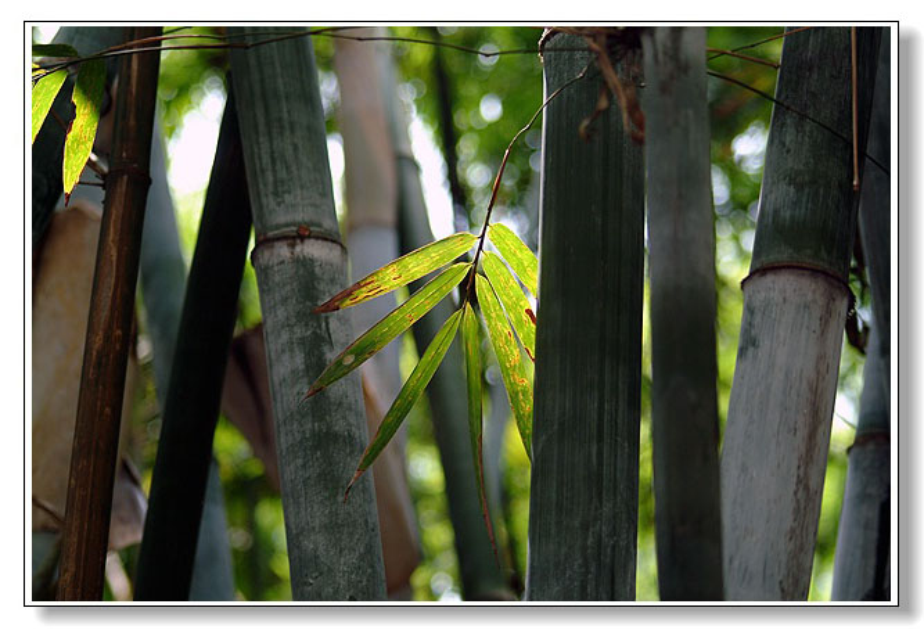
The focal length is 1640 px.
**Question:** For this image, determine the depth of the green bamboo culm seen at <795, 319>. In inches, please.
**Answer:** Approx. 44.3 inches

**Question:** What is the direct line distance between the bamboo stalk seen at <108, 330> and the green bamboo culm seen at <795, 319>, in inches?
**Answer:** Approx. 19.8 inches

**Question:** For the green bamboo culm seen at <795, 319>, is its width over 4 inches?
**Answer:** Nope

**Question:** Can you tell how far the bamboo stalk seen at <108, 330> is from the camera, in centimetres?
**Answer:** Approx. 122.5 centimetres

